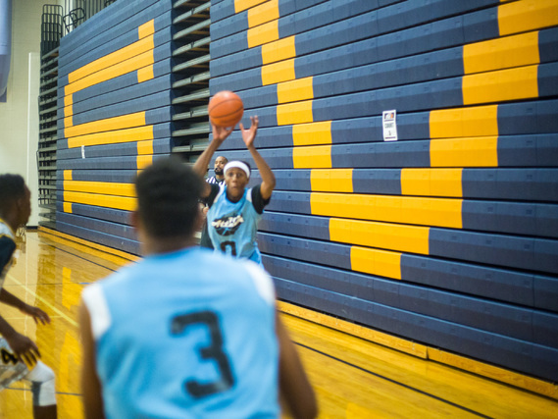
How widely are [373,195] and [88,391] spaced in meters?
4.41

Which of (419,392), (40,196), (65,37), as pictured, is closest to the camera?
(419,392)

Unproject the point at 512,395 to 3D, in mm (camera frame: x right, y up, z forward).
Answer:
(1581, -1262, 4077)

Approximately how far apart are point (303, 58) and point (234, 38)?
4.81ft

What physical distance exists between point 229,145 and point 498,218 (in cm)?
383

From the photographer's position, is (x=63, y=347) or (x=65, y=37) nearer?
(x=63, y=347)

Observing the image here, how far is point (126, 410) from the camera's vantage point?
3.74 feet

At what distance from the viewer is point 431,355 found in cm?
487

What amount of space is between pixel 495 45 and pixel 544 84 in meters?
0.51

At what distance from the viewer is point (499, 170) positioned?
4.37 meters

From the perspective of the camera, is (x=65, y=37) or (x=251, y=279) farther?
(x=65, y=37)

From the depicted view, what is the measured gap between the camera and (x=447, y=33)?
185 inches

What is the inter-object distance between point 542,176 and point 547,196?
0.47 feet

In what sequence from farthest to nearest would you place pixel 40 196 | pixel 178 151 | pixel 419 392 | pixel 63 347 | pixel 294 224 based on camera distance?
pixel 40 196
pixel 178 151
pixel 294 224
pixel 63 347
pixel 419 392

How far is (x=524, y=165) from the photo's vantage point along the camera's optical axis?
423cm

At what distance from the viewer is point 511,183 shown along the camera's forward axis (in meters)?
4.30

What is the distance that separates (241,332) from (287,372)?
0.57 ft

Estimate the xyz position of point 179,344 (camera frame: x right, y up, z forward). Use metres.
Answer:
(-0.19, -0.26, 1.13)

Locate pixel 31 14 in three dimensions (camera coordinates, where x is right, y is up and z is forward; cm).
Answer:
(-763, 602, 1845)

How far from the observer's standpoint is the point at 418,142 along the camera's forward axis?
4964 millimetres

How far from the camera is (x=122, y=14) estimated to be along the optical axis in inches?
428

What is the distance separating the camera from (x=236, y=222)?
4642 mm

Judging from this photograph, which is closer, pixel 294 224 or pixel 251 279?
pixel 251 279
